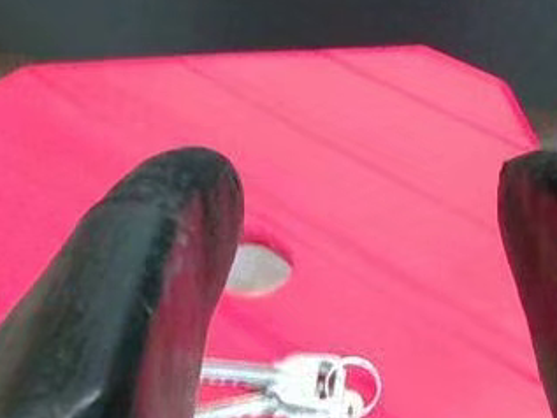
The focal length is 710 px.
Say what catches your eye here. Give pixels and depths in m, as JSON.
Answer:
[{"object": "keys", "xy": [299, 403], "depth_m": 0.202}, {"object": "red stool", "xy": [32, 172], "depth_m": 0.282}]

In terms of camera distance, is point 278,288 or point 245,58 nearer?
point 278,288

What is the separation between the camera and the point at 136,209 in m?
0.073

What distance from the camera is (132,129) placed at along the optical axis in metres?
0.301

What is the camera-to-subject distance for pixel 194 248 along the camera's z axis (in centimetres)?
7.5

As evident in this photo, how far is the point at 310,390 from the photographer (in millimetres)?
205

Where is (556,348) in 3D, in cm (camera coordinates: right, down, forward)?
(3.1, 1.6, 7.8)

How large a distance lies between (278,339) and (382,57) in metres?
0.173

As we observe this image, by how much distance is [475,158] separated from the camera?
28.4 centimetres

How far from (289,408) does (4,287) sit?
105 millimetres

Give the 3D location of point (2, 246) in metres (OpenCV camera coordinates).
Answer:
(-0.095, 0.013, 0.254)

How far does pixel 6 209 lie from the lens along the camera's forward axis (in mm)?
268

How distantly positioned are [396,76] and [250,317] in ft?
0.503

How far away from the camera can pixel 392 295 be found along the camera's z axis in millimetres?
231

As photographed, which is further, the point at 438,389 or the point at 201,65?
the point at 201,65

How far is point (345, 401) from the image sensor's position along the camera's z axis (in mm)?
203

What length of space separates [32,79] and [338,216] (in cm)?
16.0
